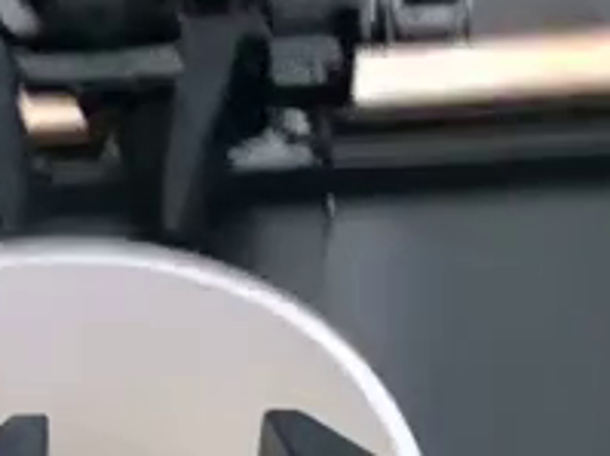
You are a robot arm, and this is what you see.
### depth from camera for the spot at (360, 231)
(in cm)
The camera is 51.6 cm from the spot at (360, 231).

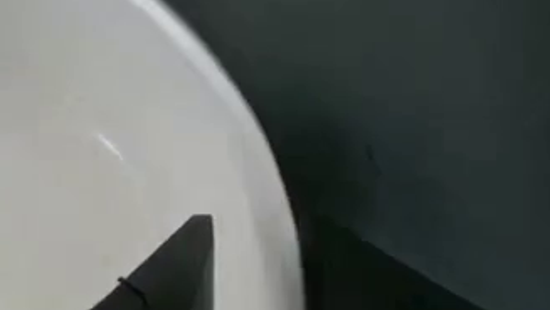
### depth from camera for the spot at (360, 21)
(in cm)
The camera is 20.2 cm from the spot at (360, 21).

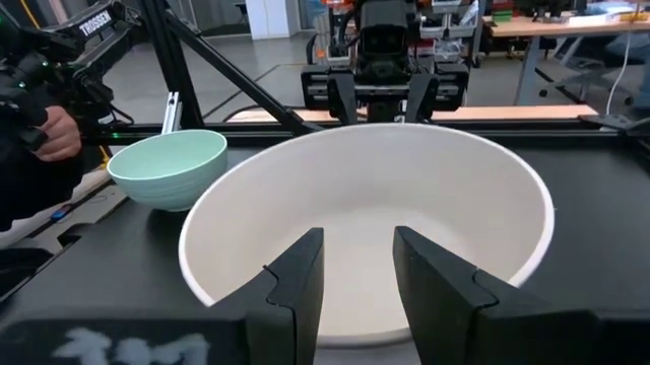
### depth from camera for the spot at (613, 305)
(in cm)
The camera is 27.0 cm from the spot at (613, 305).

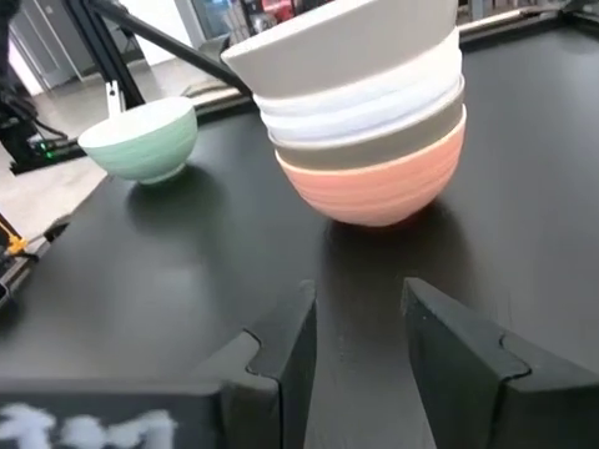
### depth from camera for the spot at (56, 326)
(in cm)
The camera is 35.4 cm from the spot at (56, 326).

